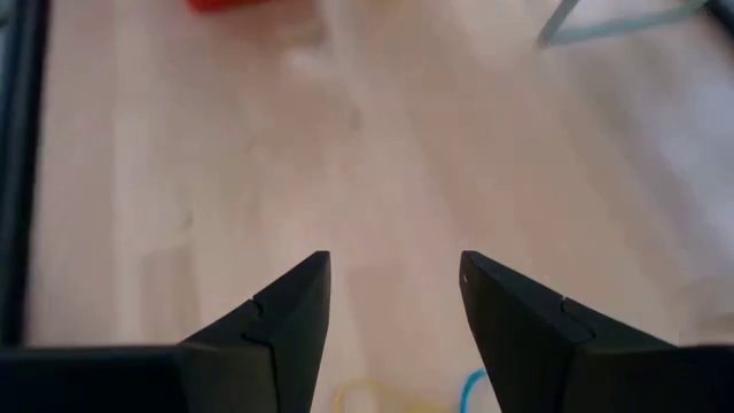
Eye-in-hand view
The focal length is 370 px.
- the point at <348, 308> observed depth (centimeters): 25
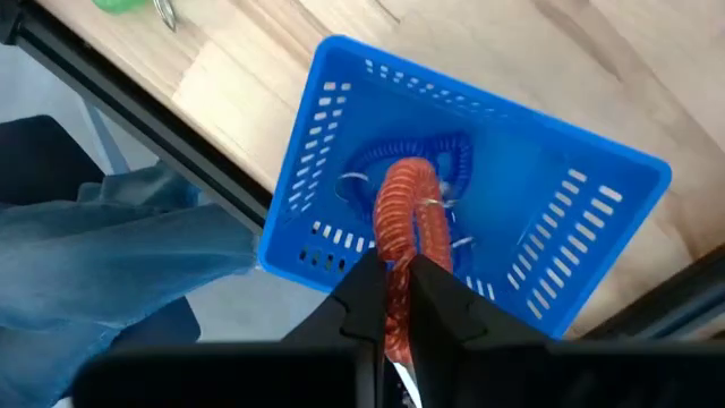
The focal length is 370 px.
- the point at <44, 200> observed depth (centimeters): 54
